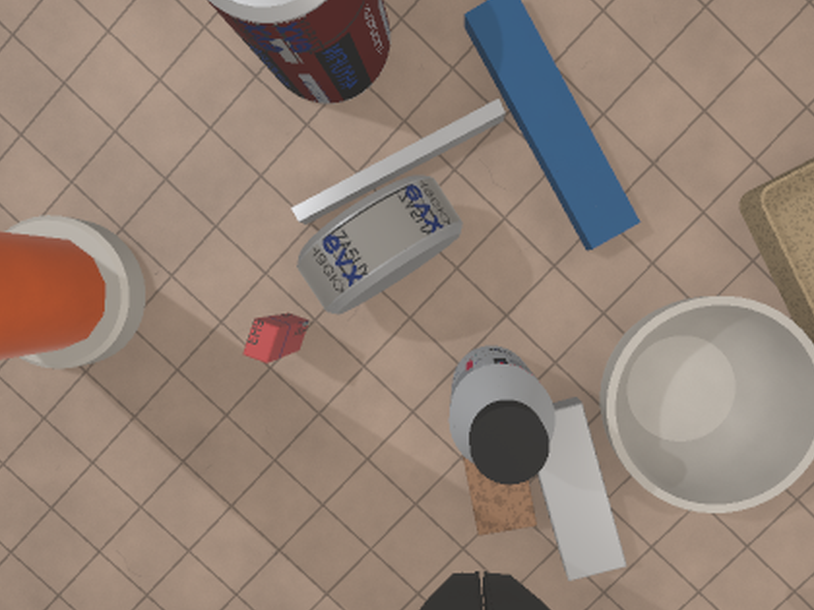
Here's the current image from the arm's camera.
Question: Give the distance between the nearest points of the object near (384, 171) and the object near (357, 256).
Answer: 1.7 centimeters

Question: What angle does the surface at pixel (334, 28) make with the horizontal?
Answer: 90°

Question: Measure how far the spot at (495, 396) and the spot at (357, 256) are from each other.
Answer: 8.9 centimeters

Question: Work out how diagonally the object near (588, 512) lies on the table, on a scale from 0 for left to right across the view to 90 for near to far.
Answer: 74°

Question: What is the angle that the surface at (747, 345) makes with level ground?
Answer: 54°

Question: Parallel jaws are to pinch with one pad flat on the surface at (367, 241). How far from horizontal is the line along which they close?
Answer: 89°

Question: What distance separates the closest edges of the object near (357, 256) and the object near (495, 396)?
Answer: 5.9 centimeters

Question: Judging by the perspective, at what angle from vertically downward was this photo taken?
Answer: 6°

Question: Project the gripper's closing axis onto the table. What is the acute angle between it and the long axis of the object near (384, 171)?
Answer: 28°

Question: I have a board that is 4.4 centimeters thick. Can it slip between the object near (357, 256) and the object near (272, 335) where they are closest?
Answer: nope

